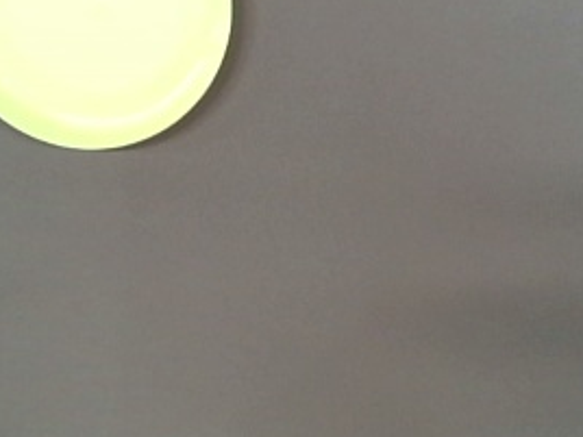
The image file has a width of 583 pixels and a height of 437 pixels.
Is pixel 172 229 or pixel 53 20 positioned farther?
pixel 172 229

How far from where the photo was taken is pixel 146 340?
60.0cm

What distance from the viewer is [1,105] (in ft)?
1.792

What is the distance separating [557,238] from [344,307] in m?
0.154

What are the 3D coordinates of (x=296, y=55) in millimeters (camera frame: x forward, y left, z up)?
(547, -4, 107)

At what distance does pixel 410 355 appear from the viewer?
1.972ft

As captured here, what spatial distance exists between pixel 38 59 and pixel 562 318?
0.399 m

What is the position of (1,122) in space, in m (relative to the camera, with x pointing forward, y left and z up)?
(0.560, 0.194, 0.064)

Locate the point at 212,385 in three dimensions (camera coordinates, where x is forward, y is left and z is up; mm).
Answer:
(608, 57, -120)

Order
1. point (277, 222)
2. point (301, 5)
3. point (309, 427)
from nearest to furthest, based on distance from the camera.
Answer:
point (301, 5), point (277, 222), point (309, 427)

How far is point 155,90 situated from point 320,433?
273 millimetres

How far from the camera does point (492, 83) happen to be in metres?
0.551

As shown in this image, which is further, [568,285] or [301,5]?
[568,285]

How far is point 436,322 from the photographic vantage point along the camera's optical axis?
595 mm

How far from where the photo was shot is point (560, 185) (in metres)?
0.568

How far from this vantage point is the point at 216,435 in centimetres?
61.9

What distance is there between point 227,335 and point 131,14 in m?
0.230

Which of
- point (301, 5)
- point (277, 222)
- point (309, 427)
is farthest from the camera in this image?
point (309, 427)

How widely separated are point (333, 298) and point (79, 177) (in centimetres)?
19.3

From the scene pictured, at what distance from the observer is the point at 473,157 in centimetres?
56.4

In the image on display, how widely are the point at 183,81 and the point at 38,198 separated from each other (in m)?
0.131

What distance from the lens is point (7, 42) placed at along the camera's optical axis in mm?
543

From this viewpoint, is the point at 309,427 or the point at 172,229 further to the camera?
the point at 309,427
